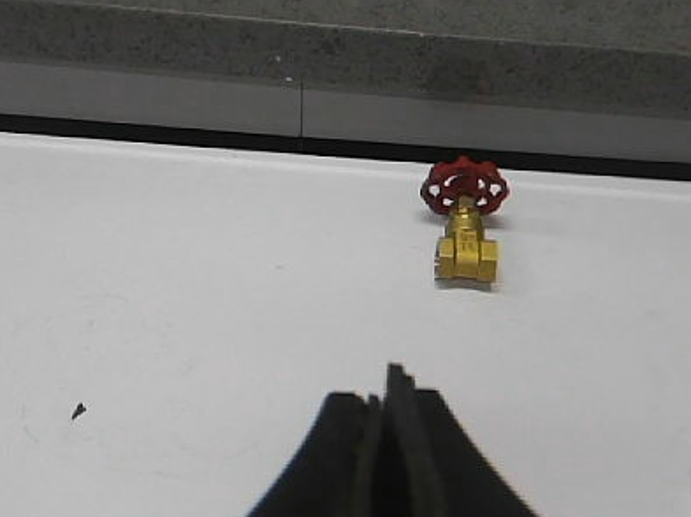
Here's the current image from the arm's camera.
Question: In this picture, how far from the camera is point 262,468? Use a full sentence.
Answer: Looking through the camera, point 262,468 is about 0.395 m away.

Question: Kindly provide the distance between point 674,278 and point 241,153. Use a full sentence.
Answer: Between point 674,278 and point 241,153, the distance is 0.288 m.

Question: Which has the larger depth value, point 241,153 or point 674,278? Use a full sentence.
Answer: Comparing point 674,278 and point 241,153, the more distant object is point 241,153.

